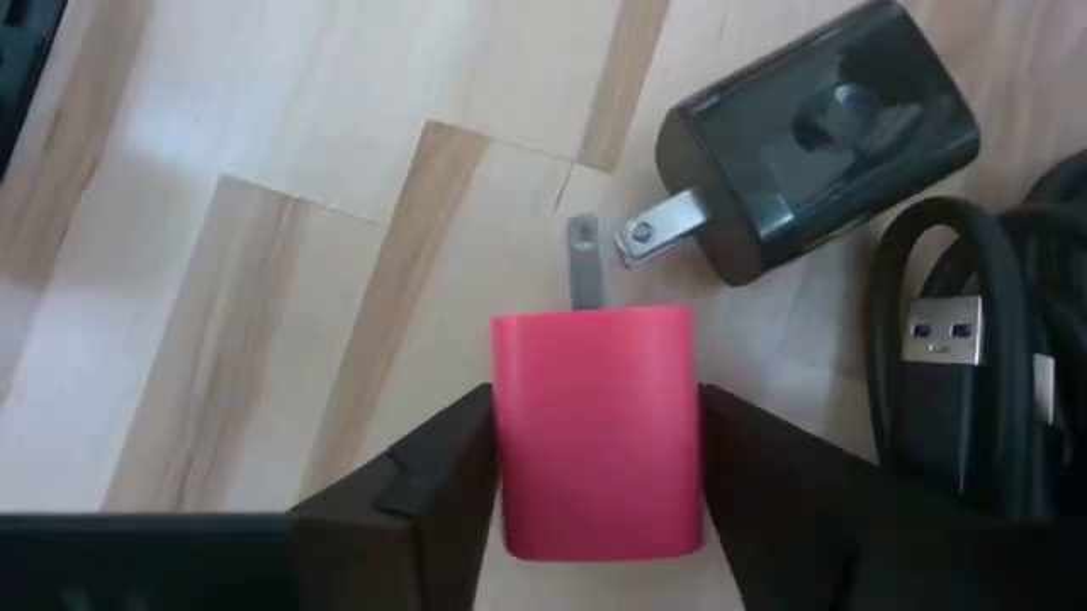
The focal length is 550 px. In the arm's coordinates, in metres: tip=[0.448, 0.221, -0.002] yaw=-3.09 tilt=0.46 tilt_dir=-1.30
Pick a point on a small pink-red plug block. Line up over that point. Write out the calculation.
Small pink-red plug block: pixel (593, 431)
Going straight down, the gripper lands at: (597, 402)
Gap right in the image ≈ 0.000 m
Gap up in the image ≈ -0.003 m
Image right, in the arm's axes = (cos(yaw), sin(yaw)) = (cos(-3.09), sin(-3.09)) = (-0.999, -0.052)
Image up, in the arm's axes = (-sin(yaw), cos(yaw)) = (0.052, -0.999)
Move = gap right · image right + gap up · image up = 0.000 · (-0.999, -0.052) + (-0.003) · (0.052, -0.999) = (0.000, 0.003) m
Goal = tip + move = (0.448, 0.221) + (0.000, 0.003) = (0.448, 0.224) m
Length of the move = √(0.000² + 0.003²) = 0.003 m
Lined up before moving (within 0.02 m)? 0.003 < 0.02, so yes
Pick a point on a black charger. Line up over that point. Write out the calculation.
Black charger: pixel (816, 145)
Going straight down, the gripper lands at: (597, 402)
Gap right in the image ≈ 0.034 m
Gap up in the image ≈ 0.041 m
Image right, in the arm's axes = (cos(yaw), sin(yaw)) = (cos(-3.09), sin(-3.09)) = (-0.999, -0.052)
Image up, in the arm's axes = (-sin(yaw), cos(yaw)) = (0.052, -0.999)
Move = gap right · image right + gap up · image up = 0.034 · (-0.999, -0.052) + 0.041 · (0.052, -0.999) = (-0.032, -0.043) m
Goal = tip + move = (0.448, 0.221) + (-0.032, -0.043) = (0.416, 0.178) m
Length of the move = √((-0.032)² + (-0.043)²) = 0.054 m
Lined up before moving (within 0.02 m)? 0.054 ≥ 0.02, so no
